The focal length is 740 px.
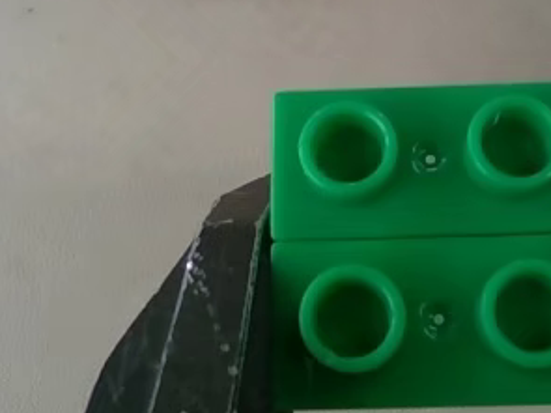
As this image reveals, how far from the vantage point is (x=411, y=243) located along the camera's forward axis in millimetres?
75

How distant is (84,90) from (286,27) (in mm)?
39

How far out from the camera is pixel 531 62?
0.131 metres

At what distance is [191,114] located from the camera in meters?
0.135

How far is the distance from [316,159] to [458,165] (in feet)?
0.049

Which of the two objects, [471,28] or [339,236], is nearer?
[339,236]

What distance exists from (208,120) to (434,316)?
72 millimetres

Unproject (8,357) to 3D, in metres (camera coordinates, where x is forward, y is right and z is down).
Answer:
(0.127, -0.043, 0.025)

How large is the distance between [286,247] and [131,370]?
20mm

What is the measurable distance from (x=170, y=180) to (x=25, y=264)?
0.093ft

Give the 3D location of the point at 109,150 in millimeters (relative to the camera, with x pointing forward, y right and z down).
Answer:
(135, -29, -10)

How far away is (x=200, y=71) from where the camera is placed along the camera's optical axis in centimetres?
13.8

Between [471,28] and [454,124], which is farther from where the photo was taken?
[471,28]

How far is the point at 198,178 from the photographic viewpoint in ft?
0.432

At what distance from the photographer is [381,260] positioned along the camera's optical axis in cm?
7.6

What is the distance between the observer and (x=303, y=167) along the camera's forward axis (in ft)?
0.255

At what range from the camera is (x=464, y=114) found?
0.077m

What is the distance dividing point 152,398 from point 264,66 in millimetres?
84

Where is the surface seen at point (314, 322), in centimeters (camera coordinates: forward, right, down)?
(7.5, 0.4, 1.1)

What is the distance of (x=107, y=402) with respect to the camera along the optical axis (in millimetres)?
66
